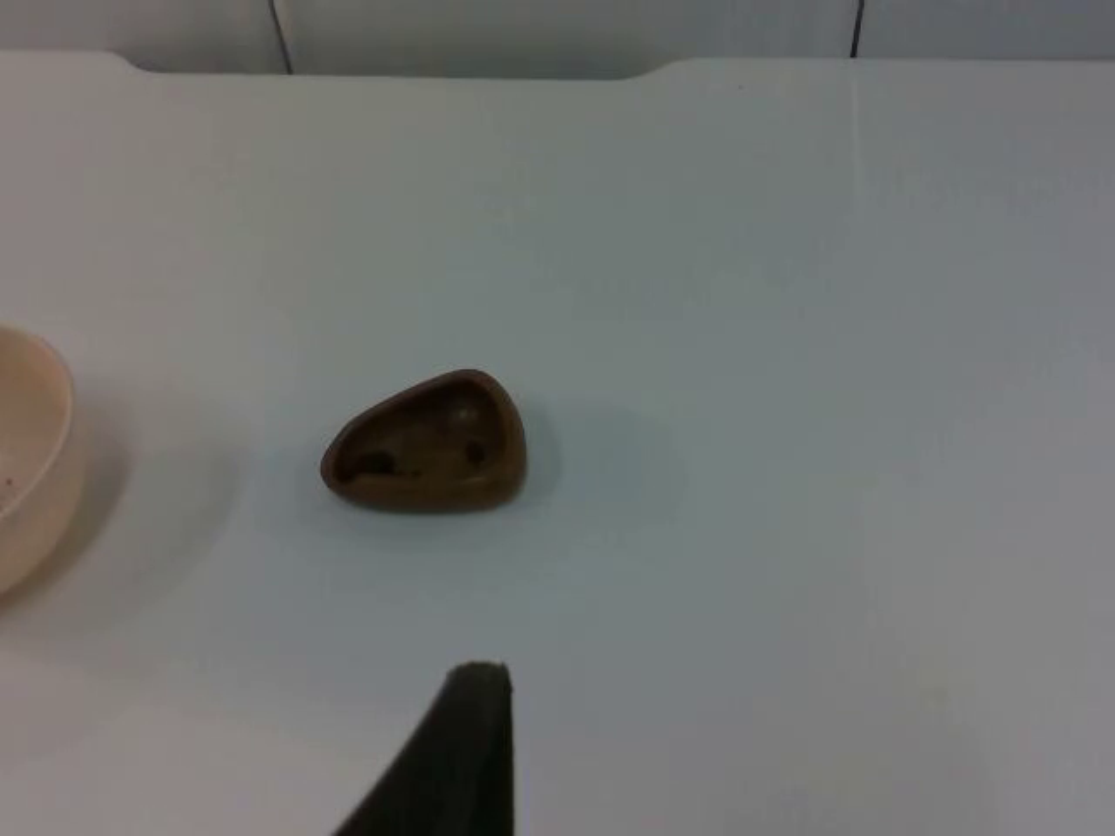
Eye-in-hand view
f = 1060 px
how wide the cup is? A rough figure will do. Use a full sentence.
Answer: A grasp on the cup requires a jaw opening of about 0.09 metres.
